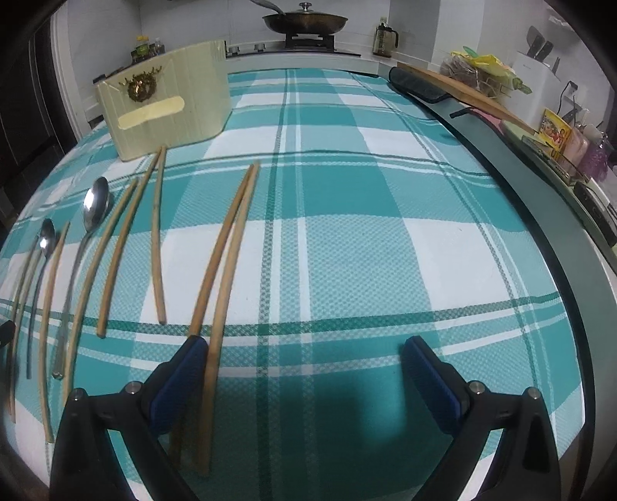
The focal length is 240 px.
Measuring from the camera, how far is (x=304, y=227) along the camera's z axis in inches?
6.20

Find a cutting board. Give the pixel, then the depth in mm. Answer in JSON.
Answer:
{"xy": [462, 92], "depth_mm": 227}

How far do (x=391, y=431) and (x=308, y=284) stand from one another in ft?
0.299

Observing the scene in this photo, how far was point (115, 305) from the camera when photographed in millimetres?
119

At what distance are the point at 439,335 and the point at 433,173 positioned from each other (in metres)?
0.173

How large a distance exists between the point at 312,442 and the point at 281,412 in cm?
2.1

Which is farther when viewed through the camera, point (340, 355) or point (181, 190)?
point (181, 190)

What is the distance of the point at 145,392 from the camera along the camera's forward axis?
0.199ft

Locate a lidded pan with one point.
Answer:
(304, 21)

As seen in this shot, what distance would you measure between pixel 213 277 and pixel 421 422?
141 mm

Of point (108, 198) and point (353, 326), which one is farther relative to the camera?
point (108, 198)

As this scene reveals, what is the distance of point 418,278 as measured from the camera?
136 millimetres

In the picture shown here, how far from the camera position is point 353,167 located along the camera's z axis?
20.1 cm

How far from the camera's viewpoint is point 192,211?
0.167 metres

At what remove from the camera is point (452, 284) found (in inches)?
5.23

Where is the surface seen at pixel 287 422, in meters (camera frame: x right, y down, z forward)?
(-0.008, 0.071, 0.092)

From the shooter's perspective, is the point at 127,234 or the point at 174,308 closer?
the point at 174,308

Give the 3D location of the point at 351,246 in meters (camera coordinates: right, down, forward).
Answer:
(0.030, -0.013, 0.149)

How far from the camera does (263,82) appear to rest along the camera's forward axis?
41.3 centimetres
